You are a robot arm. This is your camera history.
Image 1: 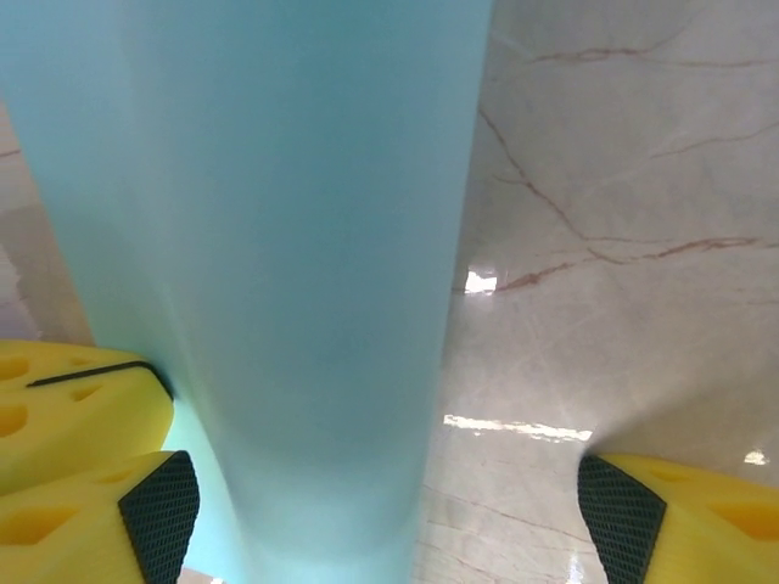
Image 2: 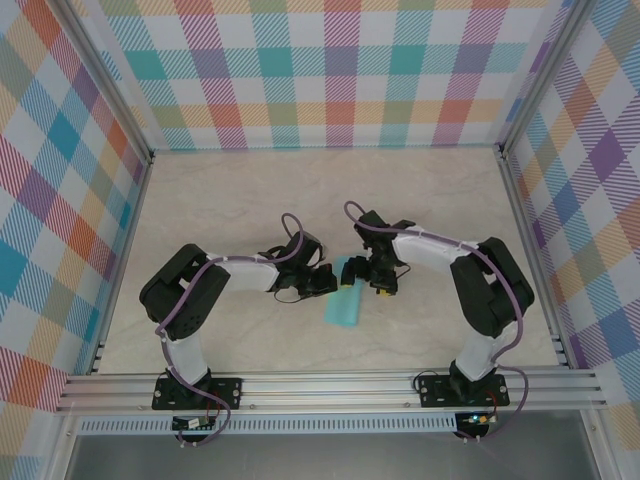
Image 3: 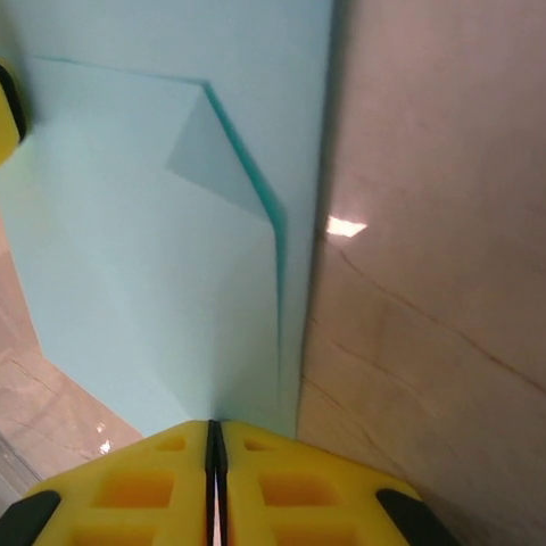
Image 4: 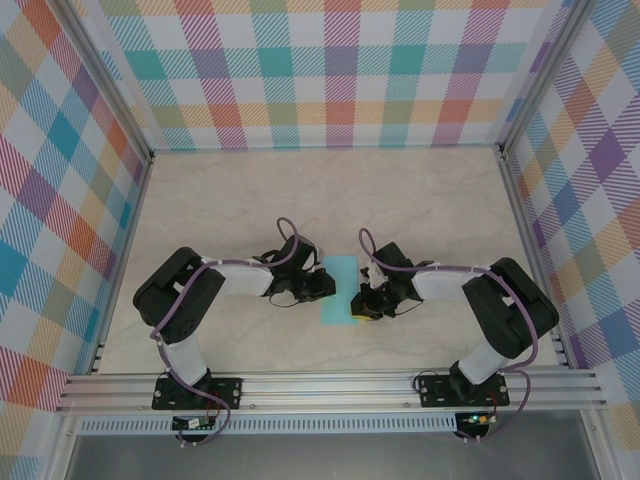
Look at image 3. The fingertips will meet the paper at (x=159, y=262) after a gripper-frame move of one centimetre left, four centimetres up and one centimetre forward.
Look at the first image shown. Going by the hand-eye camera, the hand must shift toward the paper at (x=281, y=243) up.
